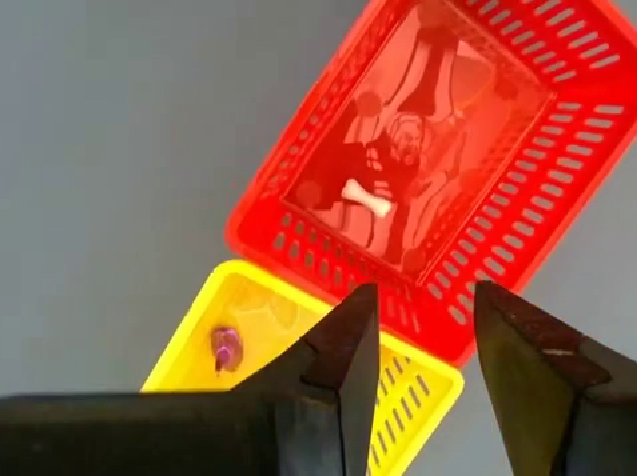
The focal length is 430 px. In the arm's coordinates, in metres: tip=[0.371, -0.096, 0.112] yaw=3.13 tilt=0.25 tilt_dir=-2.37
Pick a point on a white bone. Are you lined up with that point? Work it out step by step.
White bone: at (363, 198)
Where the gripper would land: (364, 231)
Offset right in the image ≈ -0.001 m
Offset up in the image ≈ 0.018 m
Image right, in the arm's axes = (cos(yaw), sin(yaw)) = (cos(3.13), sin(3.13)) = (-1.000, 0.012)
Image up, in the arm's axes = (-sin(yaw), cos(yaw)) = (-0.012, -1.000)
Move = offset right × image right + offset up × image up = -0.001 × (-1.000, 0.012) + 0.018 × (-0.012, -1.000) = (0.001, -0.018) m
Goal = tip + move = (0.371, -0.096) + (0.001, -0.018) = (0.372, -0.114) m
Length of the move = √(0.001² + (-0.018)²) = 0.018 m
Lined up (within 0.02 m)? 0.018 < 0.02, so yes
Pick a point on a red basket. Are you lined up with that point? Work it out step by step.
Red basket: at (452, 170)
Where the gripper would land: (364, 231)
Offset right in the image ≈ 0.045 m
Offset up in the image ≈ 0.031 m
Image right, in the arm's axes = (cos(yaw), sin(yaw)) = (cos(3.13), sin(3.13)) = (-1.000, 0.012)
Image up, in the arm's axes = (-sin(yaw), cos(yaw)) = (-0.012, -1.000)
Move = offset right × image right + offset up × image up = 0.045 × (-1.000, 0.012) + 0.031 × (-0.012, -1.000) = (-0.045, -0.030) m
Goal = tip + move = (0.371, -0.096) + (-0.045, -0.030) = (0.326, -0.126) m
Length of the move = √((-0.045)² + (-0.030)²) = 0.054 m
Lined up (within 0.02 m)? 0.054 ≥ 0.02, so no
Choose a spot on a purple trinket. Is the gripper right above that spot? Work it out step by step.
Purple trinket: at (226, 348)
Where the gripper would land: (364, 231)
Offset right in the image ≈ -0.069 m
Offset up in the image ≈ -0.058 m
Image right, in the arm's axes = (cos(yaw), sin(yaw)) = (cos(3.13), sin(3.13)) = (-1.000, 0.012)
Image up, in the arm's axes = (-sin(yaw), cos(yaw)) = (-0.012, -1.000)
Move = offset right × image right + offset up × image up = -0.069 × (-1.000, 0.012) + (-0.058) × (-0.012, -1.000) = (0.070, 0.057) m
Goal = tip + move = (0.371, -0.096) + (0.070, 0.057) = (0.441, -0.039) m
Length of the move = √(0.070² + 0.057²) = 0.090 m
Lined up (within 0.02 m)? 0.090 ≥ 0.02, so no
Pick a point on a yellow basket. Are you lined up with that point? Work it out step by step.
Yellow basket: at (259, 336)
Where the gripper would land: (364, 231)
Offset right in the image ≈ -0.053 m
Offset up in the image ≈ -0.054 m
Image right, in the arm's axes = (cos(yaw), sin(yaw)) = (cos(3.13), sin(3.13)) = (-1.000, 0.012)
Image up, in the arm's axes = (-sin(yaw), cos(yaw)) = (-0.012, -1.000)
Move = offset right × image right + offset up × image up = -0.053 × (-1.000, 0.012) + (-0.054) × (-0.012, -1.000) = (0.054, 0.053) m
Goal = tip + move = (0.371, -0.096) + (0.054, 0.053) = (0.425, -0.043) m
Length of the move = √(0.054² + 0.053²) = 0.076 m
Lined up (within 0.02 m)? 0.076 ≥ 0.02, so no
